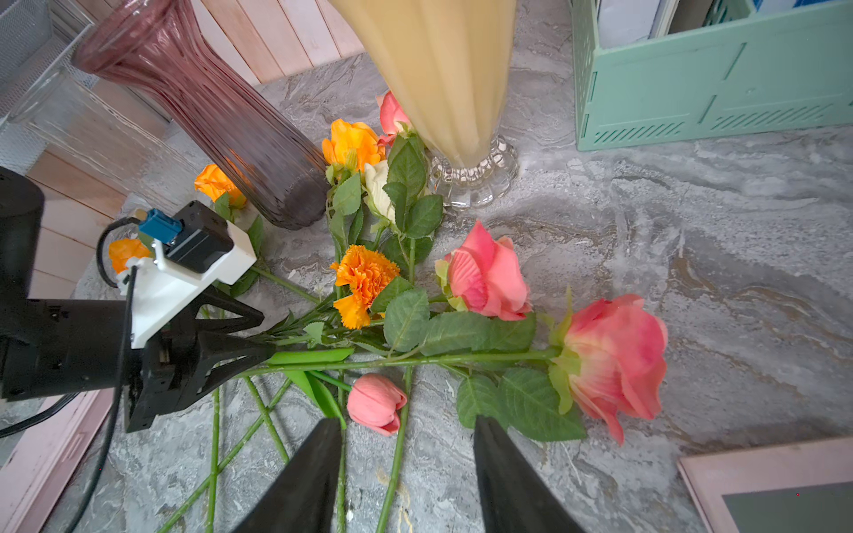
The distance separating the large pink rose from the fingertips is 12 cm.
To reach the orange marigold, the hand has to go left.
Compared with the jaws, the pink tulip is off to the left.
